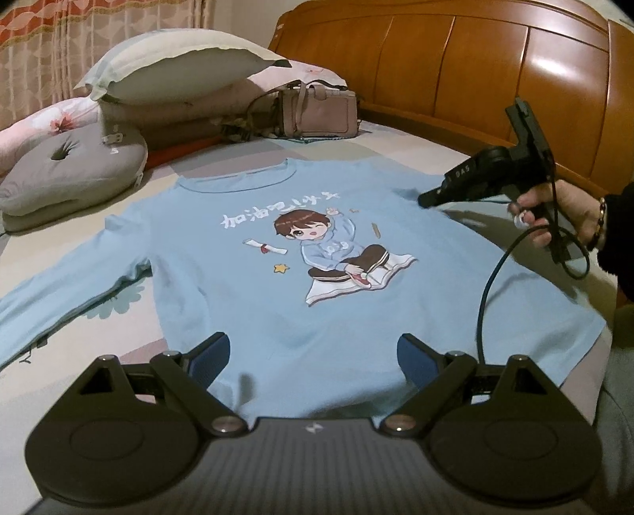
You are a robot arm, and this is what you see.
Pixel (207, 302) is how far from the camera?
22.6 cm
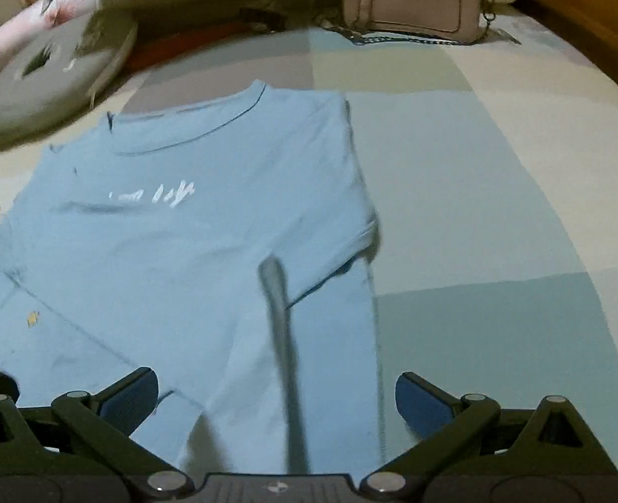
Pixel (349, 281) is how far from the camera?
20.8 cm
